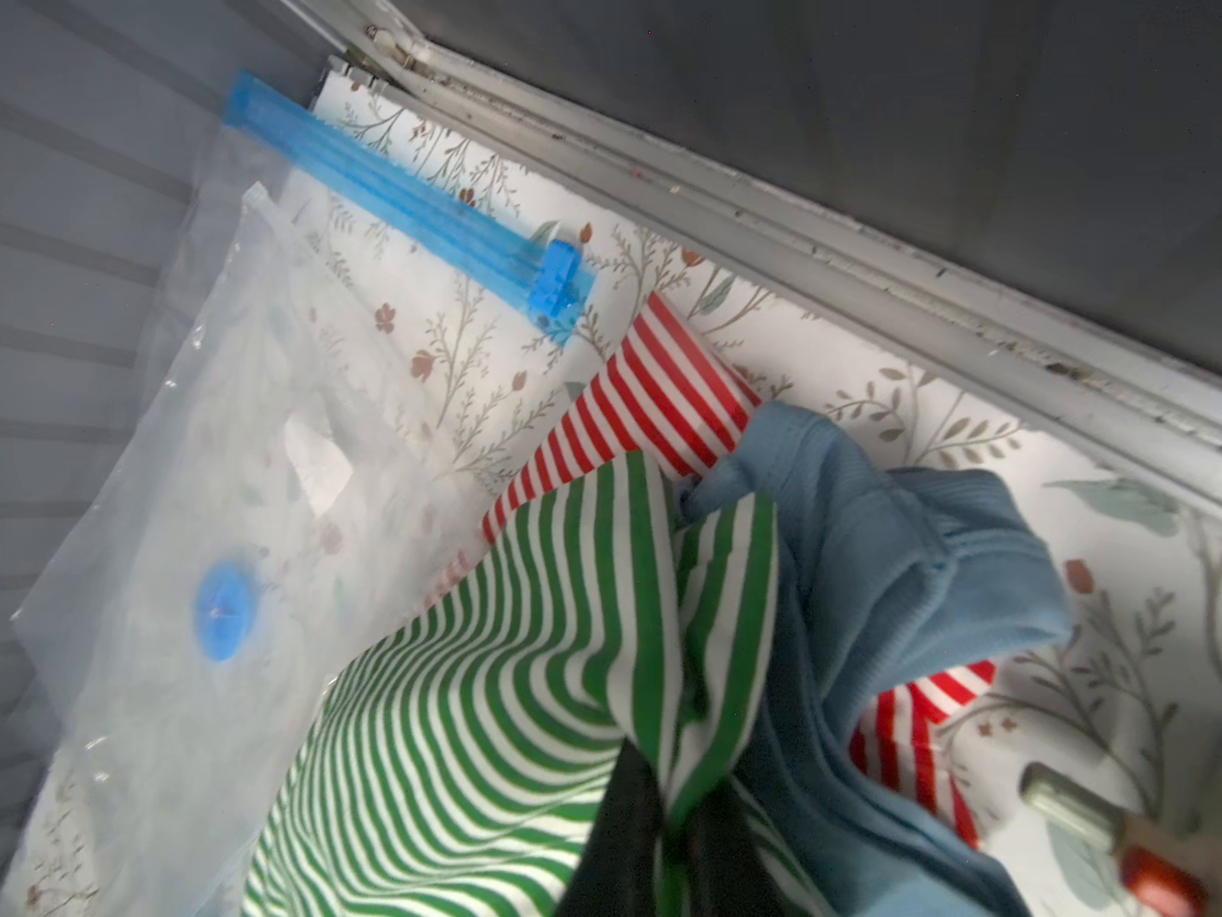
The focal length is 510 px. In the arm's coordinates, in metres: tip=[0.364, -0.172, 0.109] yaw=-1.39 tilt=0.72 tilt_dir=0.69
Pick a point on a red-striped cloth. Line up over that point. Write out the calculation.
Red-striped cloth: at (664, 397)
Spot straight below the gripper: (678, 743)
Offset right in the picture ~ -0.035 m
Offset up in the picture ~ 0.080 m
Picture right, in the arm's axes = (cos(yaw), sin(yaw)) = (cos(-1.39), sin(-1.39)) = (0.180, -0.984)
Picture up, in the arm's axes = (-sin(yaw), cos(yaw)) = (0.984, 0.180)
Move = offset right * picture right + offset up * picture up = -0.035 * (0.180, -0.984) + 0.080 * (0.984, 0.180) = (0.072, 0.049) m
Target = tip + move = (0.364, -0.172) + (0.072, 0.049) = (0.436, -0.123) m
Distance to move = sqrt(0.072**2 + 0.049**2) = 0.087 m
Lined up before the move (within 0.02 m)? 0.087 >= 0.02, so no
